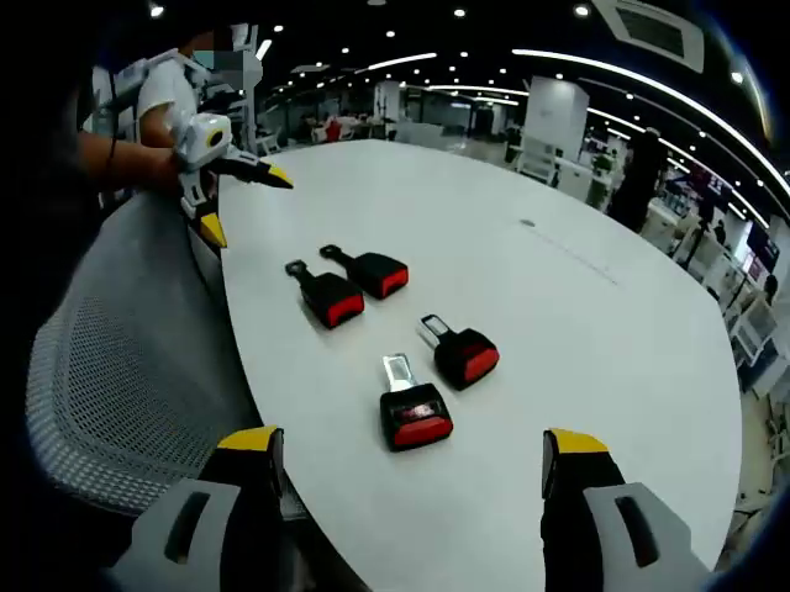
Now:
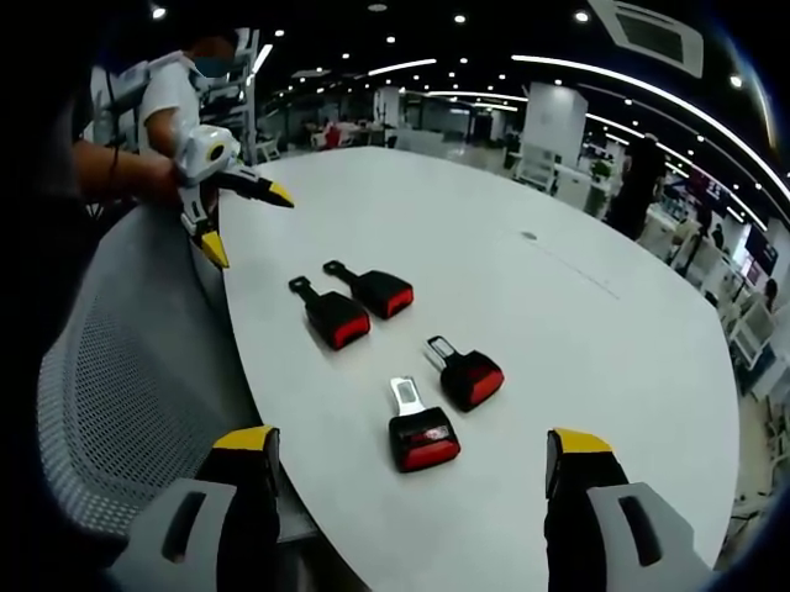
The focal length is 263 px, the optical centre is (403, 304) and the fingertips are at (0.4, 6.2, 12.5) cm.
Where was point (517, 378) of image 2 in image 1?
[513, 357]
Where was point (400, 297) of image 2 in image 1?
[395, 278]
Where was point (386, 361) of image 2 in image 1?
[380, 340]
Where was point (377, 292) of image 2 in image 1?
[372, 273]
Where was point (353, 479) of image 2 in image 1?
[345, 457]
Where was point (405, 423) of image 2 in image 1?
[396, 399]
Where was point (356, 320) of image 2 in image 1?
[350, 299]
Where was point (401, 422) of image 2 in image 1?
[393, 398]
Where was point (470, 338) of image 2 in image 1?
[465, 318]
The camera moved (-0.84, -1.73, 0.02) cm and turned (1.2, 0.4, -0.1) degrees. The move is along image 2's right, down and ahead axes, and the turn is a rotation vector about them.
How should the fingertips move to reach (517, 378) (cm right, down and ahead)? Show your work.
Match in image 1: (513, 357)
Lens distortion: too large to triangulate
Estimated depth ≈ 26.8 cm
Right of the camera ≈ 12.9 cm
Down from the camera ≈ 8.2 cm
Offset = (right, down, depth) - fingertips = (12.9, 8.2, 26.8) - (0.4, 6.2, 12.5) = (12.5, 2.0, 14.3) cm
If I closed now, would that point be between the fingertips? no
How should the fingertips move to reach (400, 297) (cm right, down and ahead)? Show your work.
Match in image 1: (395, 278)
Lens distortion: too large to triangulate
Estimated depth ≈ 31.9 cm
Right of the camera = (x - centre x) × depth / focal length = (400 - 403) × 31.9 / 263 = -0.4 cm
Down from the camera = (y - centre y) × depth / focal length = (297 - 304) × 31.9 / 263 = -0.8 cm
Offset = (right, down, depth) - fingertips = (-0.4, -0.8, 31.9) - (0.4, 6.2, 12.5) = (-0.8, -7.0, 19.4) cm
If I closed now, would that point be between the fingertips? no
